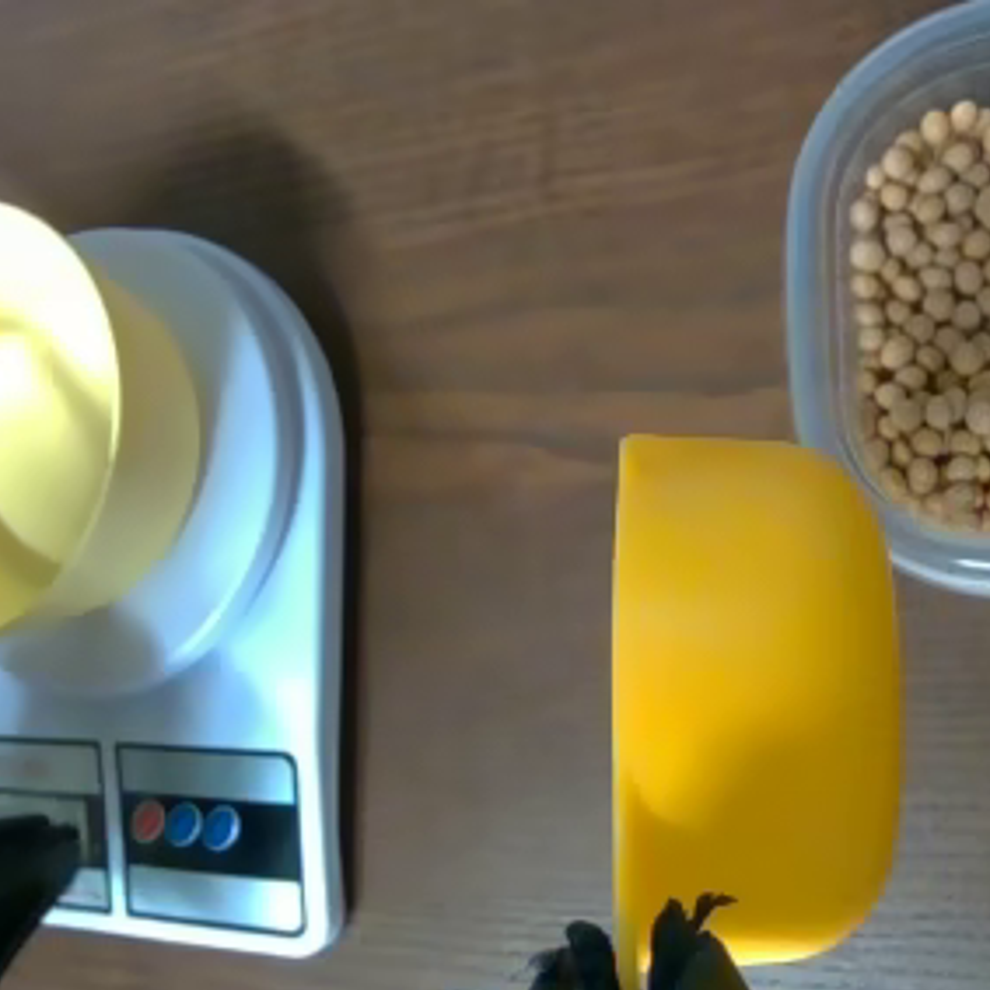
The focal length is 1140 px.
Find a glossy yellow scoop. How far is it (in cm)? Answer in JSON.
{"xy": [757, 631], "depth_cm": 11.0}
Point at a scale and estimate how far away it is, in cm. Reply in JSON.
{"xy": [134, 718], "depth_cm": 34.9}
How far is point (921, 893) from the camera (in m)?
0.287
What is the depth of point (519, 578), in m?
0.330
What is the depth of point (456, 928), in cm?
33.2
